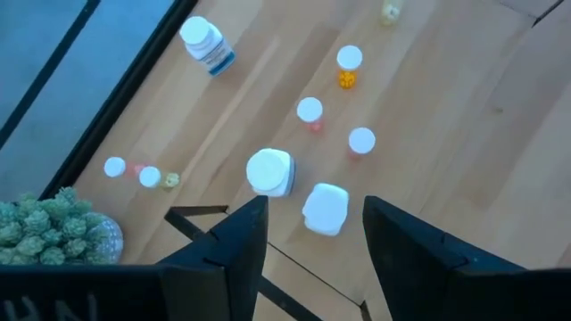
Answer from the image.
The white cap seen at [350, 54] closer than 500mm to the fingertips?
Yes

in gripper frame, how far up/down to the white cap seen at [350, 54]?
60mm up

